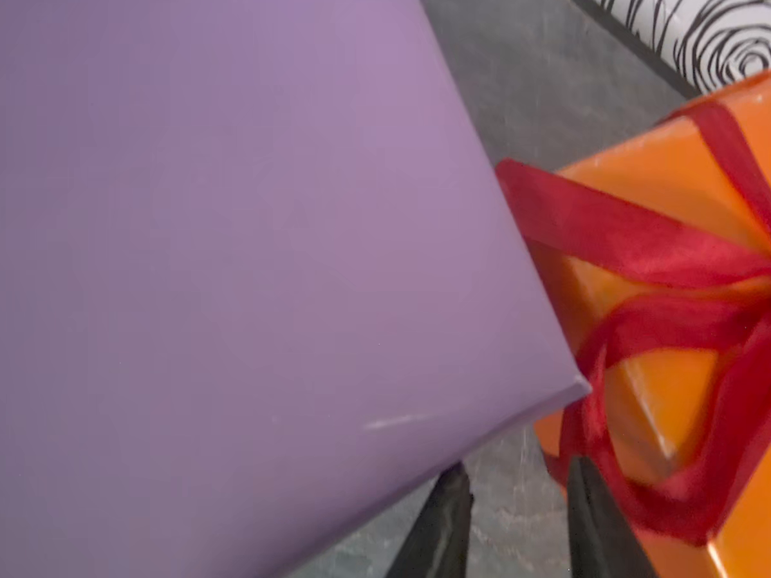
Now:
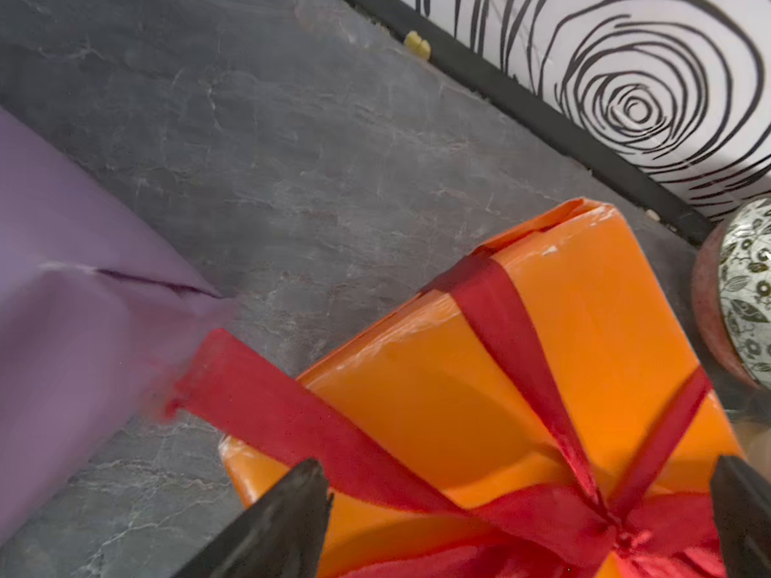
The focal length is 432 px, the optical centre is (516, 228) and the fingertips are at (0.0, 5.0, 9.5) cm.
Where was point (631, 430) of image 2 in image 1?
out of view
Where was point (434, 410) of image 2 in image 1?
[685, 200]
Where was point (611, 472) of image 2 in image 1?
out of view
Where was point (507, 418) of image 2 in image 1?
[740, 223]
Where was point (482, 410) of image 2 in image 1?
[720, 211]
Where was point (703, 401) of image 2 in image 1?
out of view
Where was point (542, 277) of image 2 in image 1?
[754, 119]
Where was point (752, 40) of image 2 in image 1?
out of view
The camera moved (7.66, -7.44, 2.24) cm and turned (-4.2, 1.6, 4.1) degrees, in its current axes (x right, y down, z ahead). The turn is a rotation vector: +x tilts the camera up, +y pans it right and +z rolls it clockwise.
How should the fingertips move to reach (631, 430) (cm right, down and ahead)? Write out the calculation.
Match in image 1: out of view, so can't triangulate
Depth ~ 14.5 cm
Right of the camera ~ 3.9 cm
Down from the camera ~ 6.4 cm
Offset = (right, down, depth) - fingertips = (3.9, 6.4, 14.5) - (0.0, 5.0, 9.5) = (3.9, 1.4, 5.0) cm
Would the fingertips close on that exact spot? no
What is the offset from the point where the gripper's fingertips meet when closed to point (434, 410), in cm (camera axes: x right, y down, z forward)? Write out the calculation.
Match in image 1: (685, 200)
Lens distortion: small
With the camera's turn undone = (685, 200) rotated by (4.2, -1.6, -4.1) degrees = (669, 157)
Parallax in y = 157 - 410 = -253 px
Pixels from centre = 157 - 228 = -71 px
Depth = (focal length * move down - pixels from centre * move ahead) / parallax = (432 * (-7.44) - (-71) * 2.24) / (-253) = (-3214.08 - (-159.04)) / (-253) = -3055.04 / (-253) = 12.1 cm
Right of the camera ~ -2.3 cm
Down from the camera ~ 4.8 cm
Offset = (right, down, depth) - fingertips = (-2.3, 4.8, 12.1) - (0.0, 5.0, 9.5) = (-2.3, -0.2, 2.6) cm
Would the fingertips close on that exact spot? no
